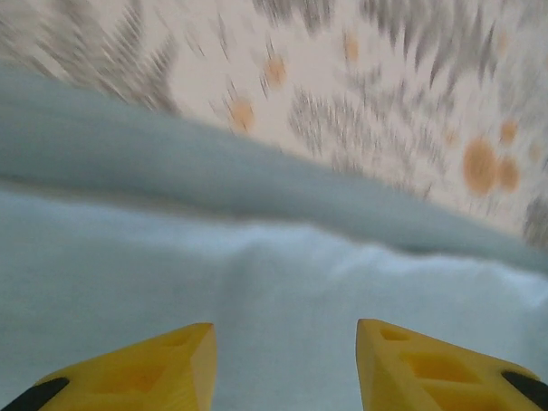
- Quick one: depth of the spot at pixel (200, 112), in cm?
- Roughly 18.5 centimeters from the viewpoint.
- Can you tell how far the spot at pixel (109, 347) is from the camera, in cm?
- It's 15.8 centimeters away.
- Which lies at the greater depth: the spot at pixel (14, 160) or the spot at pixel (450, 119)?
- The spot at pixel (450, 119) is the more distant one.
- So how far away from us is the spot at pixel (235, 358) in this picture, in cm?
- Its depth is about 18.7 centimeters.
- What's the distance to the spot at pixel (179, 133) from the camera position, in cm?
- I'd say 18.0 centimeters.
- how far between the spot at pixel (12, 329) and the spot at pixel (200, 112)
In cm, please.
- Approximately 12.8 centimeters.
